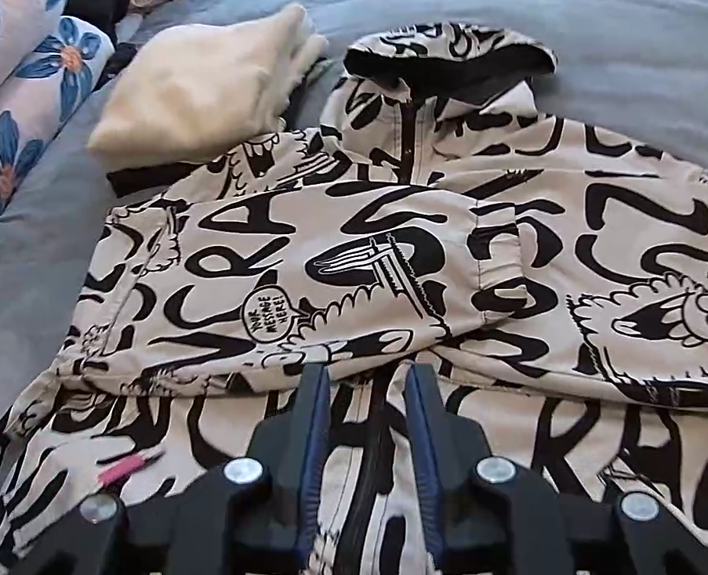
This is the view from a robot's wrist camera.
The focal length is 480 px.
further back: the spot at (114, 283) or the spot at (239, 433) - the spot at (114, 283)
the spot at (572, 218) or the spot at (232, 121) farther away - the spot at (232, 121)
camera depth of the blue bed cover at (679, 74) - 455 mm
the spot at (340, 439) distance from lens - 294 mm
lens-to-spot at (647, 432) distance - 235 mm
